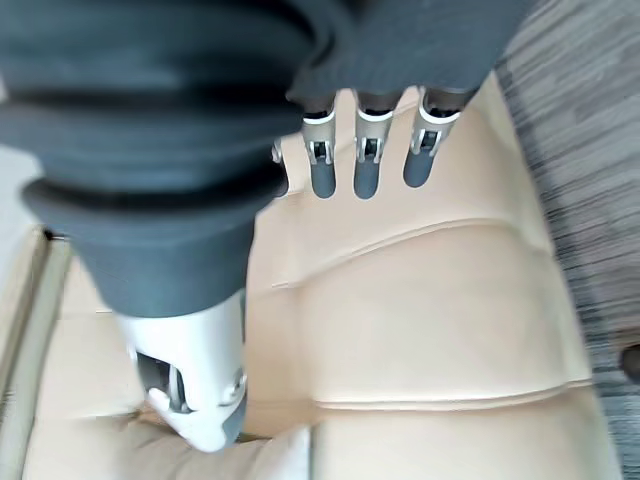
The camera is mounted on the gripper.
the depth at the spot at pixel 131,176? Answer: 5.3 centimeters
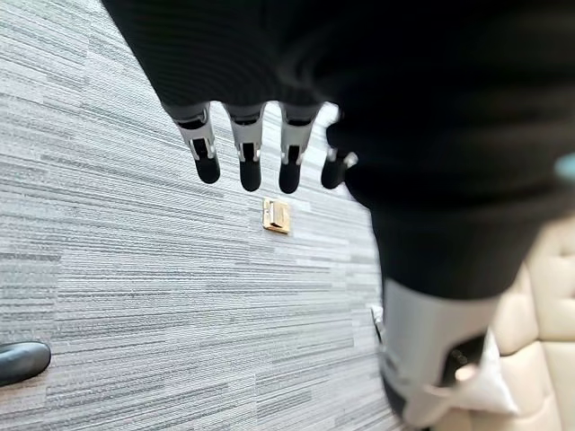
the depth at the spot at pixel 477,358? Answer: 6.5 centimeters
